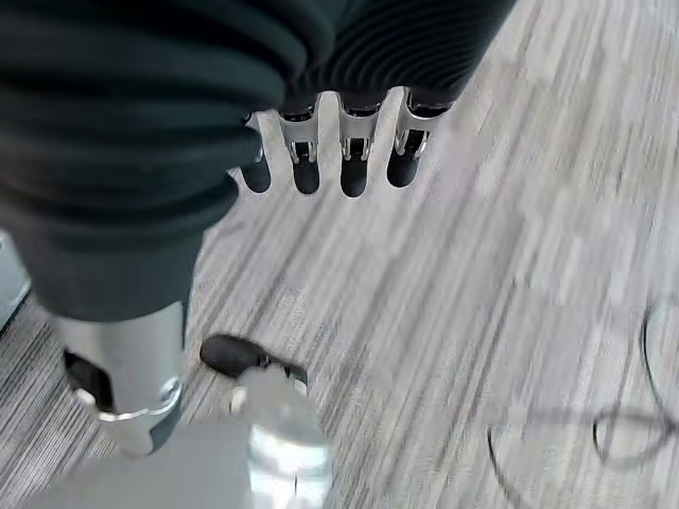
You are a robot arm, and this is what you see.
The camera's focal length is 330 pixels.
Work out how far the surface at 499,381 is from the camera's viewpoint.
62.8 centimeters.
Estimate the distance from the camera to the surface at 642,40.
84.1 centimeters.
camera to the surface at 456,414 distance pls
60.7 centimeters.
Guess how far the surface at 487,303 is from the lens.
65.7 centimeters.
